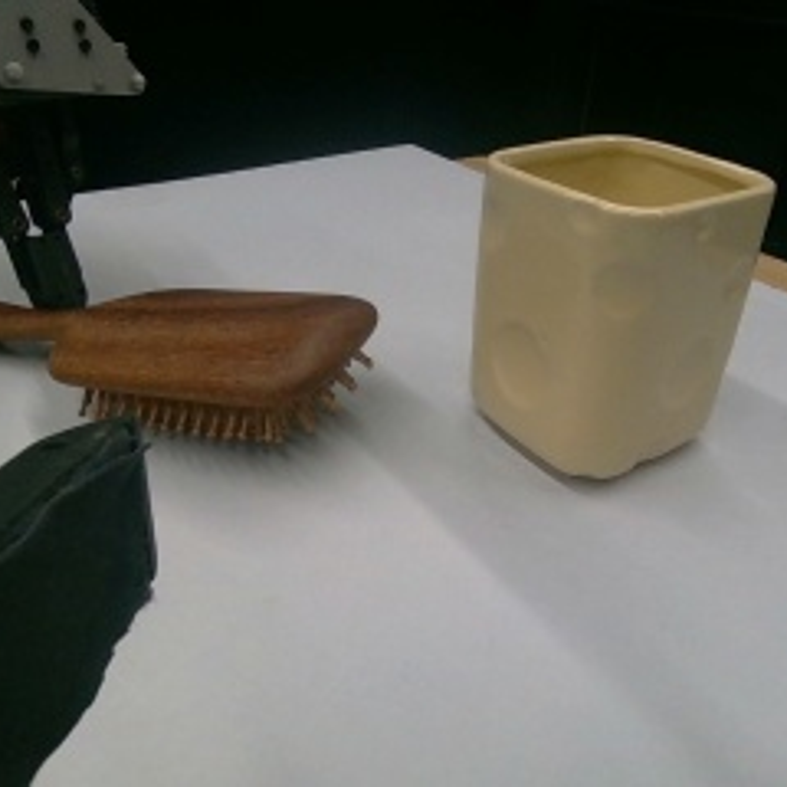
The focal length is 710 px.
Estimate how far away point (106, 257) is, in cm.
44.8
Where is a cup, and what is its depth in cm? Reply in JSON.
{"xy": [624, 221], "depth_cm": 21.1}
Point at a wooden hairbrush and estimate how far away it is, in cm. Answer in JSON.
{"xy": [214, 362], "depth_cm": 25.1}
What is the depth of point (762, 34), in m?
1.065
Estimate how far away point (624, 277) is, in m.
0.221
